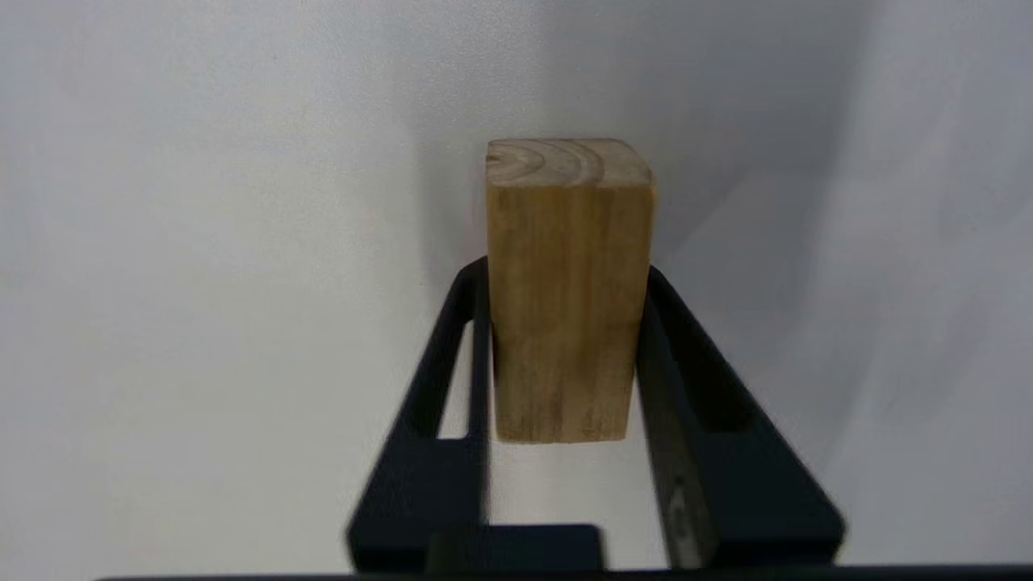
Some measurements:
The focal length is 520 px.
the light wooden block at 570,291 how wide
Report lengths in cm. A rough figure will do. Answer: Close to 3 centimeters.
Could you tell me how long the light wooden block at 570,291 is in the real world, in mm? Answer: Around 63 millimeters long.
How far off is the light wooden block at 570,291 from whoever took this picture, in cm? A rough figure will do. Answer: Approximately 9 centimeters.
